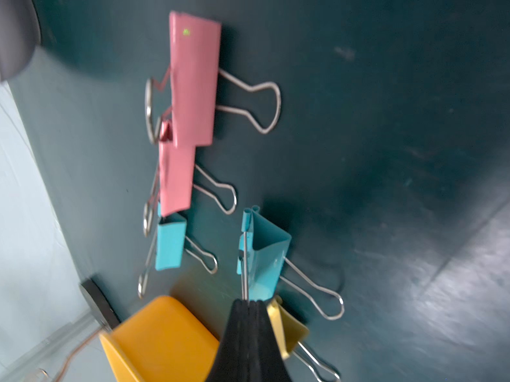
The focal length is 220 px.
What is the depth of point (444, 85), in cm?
6.3
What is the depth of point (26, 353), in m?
0.63
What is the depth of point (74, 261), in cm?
54.2
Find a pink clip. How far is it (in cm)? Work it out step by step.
Position in the image: (195, 33)
Endpoints: (170, 79), (217, 78)
Size in the image = √((217 − 170)² + (79 − 78)²) = 47 px
Actual size ≈ 2.1 cm
Distance from the camera = focal length × actual size / size in the image = 220 × 2.1 / 47 = 9.8 cm
